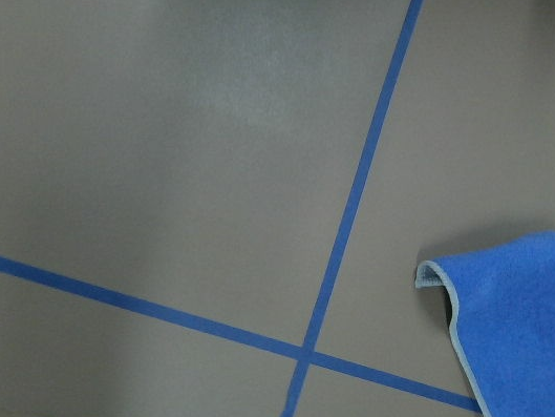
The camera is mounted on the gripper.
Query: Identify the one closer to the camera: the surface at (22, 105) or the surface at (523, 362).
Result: surface at (22, 105)
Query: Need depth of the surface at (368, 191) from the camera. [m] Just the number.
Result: 0.394
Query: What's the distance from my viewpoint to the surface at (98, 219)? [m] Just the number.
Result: 0.353
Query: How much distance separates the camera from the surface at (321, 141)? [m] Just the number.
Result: 0.390
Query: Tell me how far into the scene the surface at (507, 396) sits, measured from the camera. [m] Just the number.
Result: 0.398
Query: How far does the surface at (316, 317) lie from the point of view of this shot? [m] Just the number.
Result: 0.375
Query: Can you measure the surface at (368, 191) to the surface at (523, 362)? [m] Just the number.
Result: 0.198
